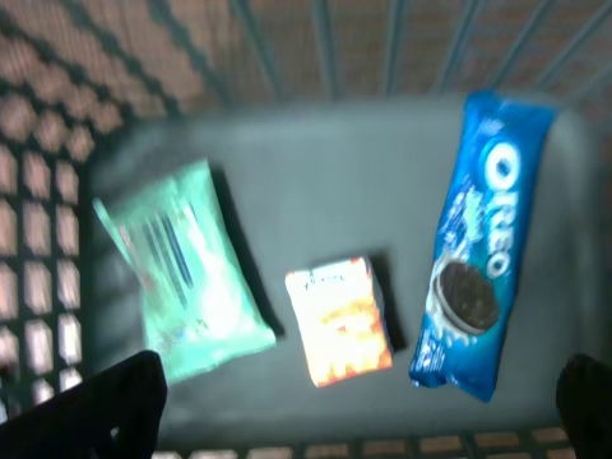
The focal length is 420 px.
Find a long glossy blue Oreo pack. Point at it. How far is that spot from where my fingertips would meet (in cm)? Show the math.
Where the fingertips would meet: pixel (354, 376), depth ≈ 9.5 cm
Long glossy blue Oreo pack: pixel (481, 242), depth ≈ 27.5 cm
Ahead = object depth - fingertip depth = 27.5 - 9.5 = 18.0 cm
Right of the fingertips ≈ 8.2 cm
Down from the fingertips ≈ -2.5 cm
Total distance = √(ahead² + right² + down²) = √(18.0² + 8.2² + (-2.5)²) = 19.9 cm
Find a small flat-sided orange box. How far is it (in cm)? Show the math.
Location: (339, 318)
Edge pixels: (326, 265), (355, 375)
Apparent size = √((355 - 326)² + (375 - 265)²) = 114 px
Real size ≈ 7.2 cm
Depth = focal length × real size / apparent size = 420 × 7.2 / 114 = 26.5 cm
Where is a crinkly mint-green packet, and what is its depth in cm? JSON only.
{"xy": [184, 276], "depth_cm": 26.9}
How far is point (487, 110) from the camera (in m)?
0.286
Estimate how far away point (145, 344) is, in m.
0.276
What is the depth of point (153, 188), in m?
0.285
